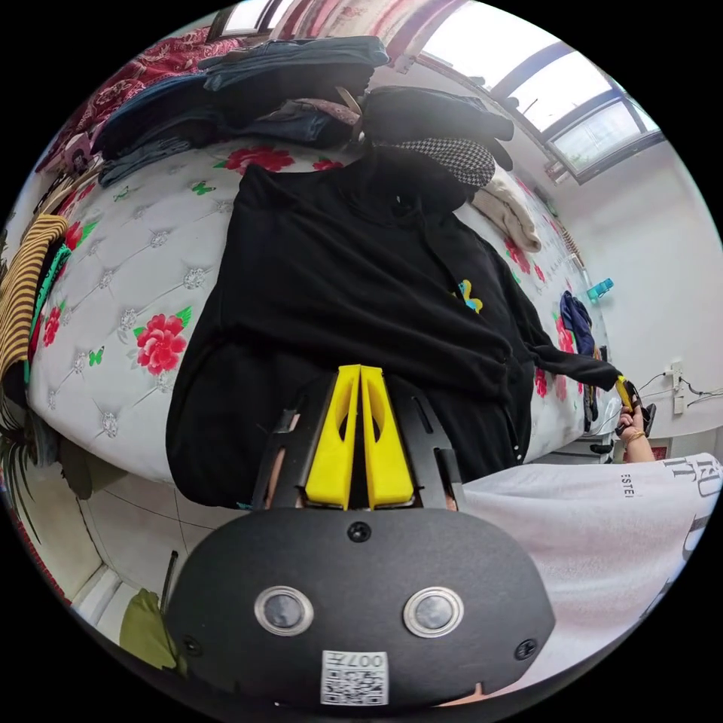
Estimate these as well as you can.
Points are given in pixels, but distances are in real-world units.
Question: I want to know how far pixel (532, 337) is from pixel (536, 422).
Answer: 24.3 cm

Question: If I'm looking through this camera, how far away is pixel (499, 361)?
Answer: 35.8 cm

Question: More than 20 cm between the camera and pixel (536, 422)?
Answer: yes

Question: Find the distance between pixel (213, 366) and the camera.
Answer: 22.9 cm

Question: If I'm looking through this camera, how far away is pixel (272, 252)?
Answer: 26.7 cm

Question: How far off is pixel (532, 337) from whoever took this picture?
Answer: 48.7 cm

